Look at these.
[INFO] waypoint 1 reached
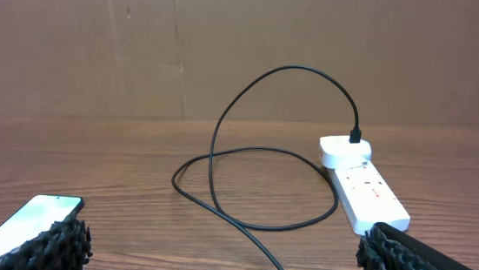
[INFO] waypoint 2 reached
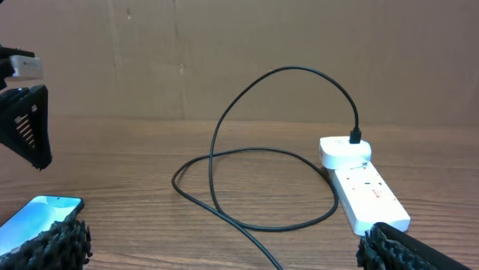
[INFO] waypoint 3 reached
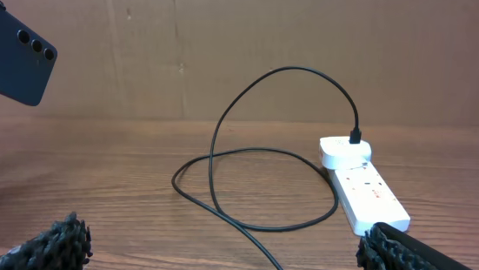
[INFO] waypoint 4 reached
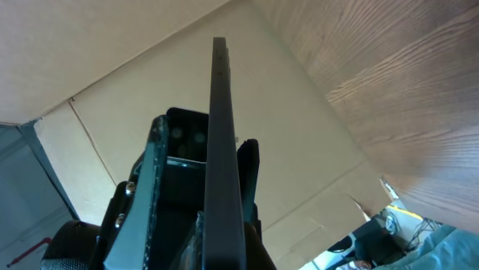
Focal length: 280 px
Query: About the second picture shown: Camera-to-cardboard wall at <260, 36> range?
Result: Roughly 21.8 inches.
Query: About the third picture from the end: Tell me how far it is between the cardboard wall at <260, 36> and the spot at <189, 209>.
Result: Roughly 14.2 inches.
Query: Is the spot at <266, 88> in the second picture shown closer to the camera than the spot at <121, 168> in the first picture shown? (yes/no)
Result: No.
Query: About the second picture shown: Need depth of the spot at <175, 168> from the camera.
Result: Roughly 18.1 inches.
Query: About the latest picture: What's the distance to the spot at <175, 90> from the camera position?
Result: Roughly 32.7 inches.
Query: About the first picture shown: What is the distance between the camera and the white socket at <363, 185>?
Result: Roughly 14.5 inches.
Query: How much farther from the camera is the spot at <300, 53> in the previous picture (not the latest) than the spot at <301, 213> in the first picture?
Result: 7.9 inches.
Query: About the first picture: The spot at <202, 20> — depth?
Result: Roughly 21.6 inches.
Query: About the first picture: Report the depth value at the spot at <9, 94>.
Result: Roughly 25.6 inches.
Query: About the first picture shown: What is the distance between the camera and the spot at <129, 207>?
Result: Roughly 14.8 inches.
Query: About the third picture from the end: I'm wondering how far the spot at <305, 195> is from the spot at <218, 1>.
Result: Roughly 15.3 inches.
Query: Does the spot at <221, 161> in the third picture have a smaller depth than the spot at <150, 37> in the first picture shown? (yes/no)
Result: Yes.
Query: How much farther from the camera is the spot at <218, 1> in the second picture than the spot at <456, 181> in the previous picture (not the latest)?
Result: 4.4 inches.
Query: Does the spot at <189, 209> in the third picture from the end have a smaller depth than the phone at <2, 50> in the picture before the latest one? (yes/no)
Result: No.
